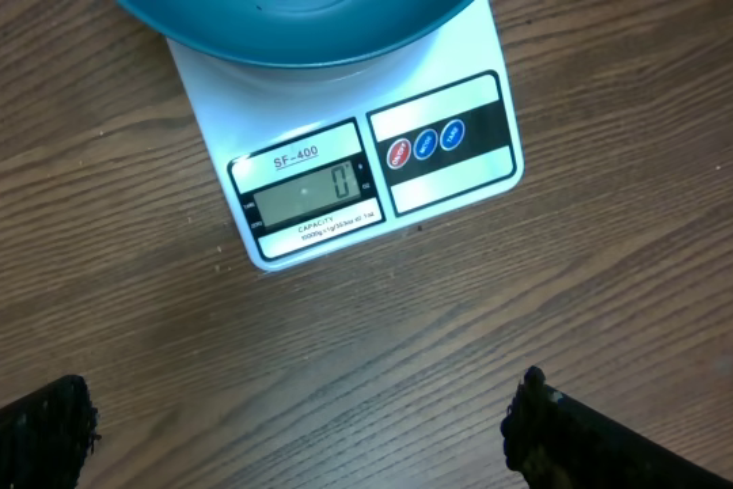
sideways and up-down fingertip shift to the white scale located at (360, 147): Right: 2.6 centimetres; up: 1.9 centimetres.
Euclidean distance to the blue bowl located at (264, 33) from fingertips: 16.2 centimetres.
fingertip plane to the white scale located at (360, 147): 14.9 centimetres.
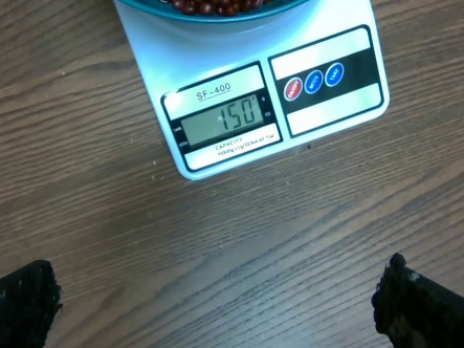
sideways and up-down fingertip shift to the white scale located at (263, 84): Right: 2.6 centimetres; up: 1.9 centimetres.
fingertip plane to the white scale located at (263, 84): 15.1 centimetres.
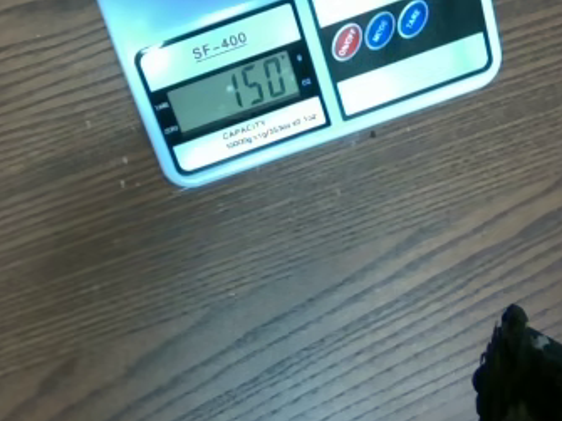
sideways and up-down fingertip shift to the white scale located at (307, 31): Right: 2.9 centimetres; up: 2.0 centimetres.
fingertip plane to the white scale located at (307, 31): 15.1 centimetres.
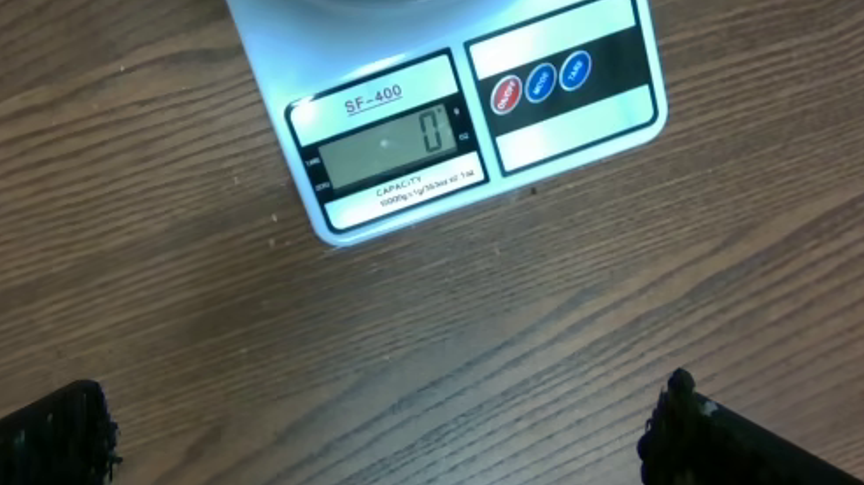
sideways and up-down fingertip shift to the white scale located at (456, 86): Right: 2.6 centimetres; up: 1.9 centimetres.
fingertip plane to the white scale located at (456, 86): 14.9 centimetres.
